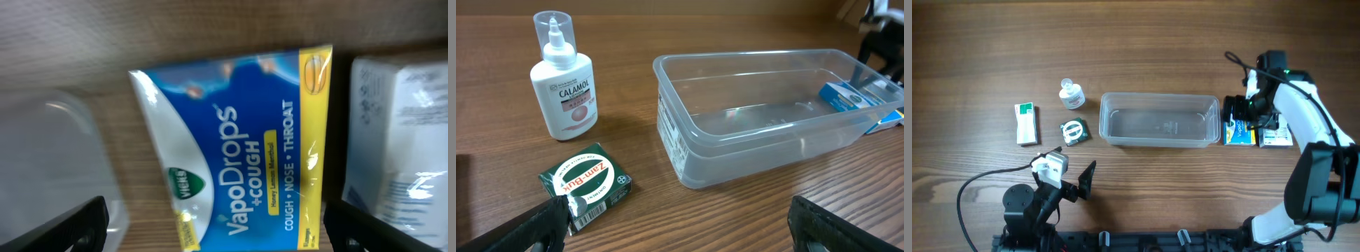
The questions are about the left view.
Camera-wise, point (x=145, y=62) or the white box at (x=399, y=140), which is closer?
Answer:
the white box at (x=399, y=140)
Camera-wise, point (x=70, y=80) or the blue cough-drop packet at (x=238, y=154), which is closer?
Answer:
the blue cough-drop packet at (x=238, y=154)
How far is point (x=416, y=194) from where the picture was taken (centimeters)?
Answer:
9.8 cm
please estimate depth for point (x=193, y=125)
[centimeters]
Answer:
10.3 cm
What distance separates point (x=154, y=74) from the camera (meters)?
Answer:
0.097 m
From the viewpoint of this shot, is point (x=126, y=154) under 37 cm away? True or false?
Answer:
true
